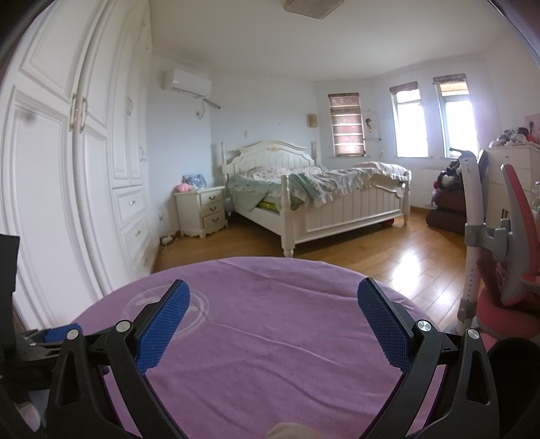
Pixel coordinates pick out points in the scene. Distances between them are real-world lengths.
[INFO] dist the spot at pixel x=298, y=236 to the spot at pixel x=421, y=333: 1.7 m
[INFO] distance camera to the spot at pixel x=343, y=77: 3.4 m
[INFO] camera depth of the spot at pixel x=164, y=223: 2.5 m
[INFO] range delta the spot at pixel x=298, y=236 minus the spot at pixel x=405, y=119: -1.2 m
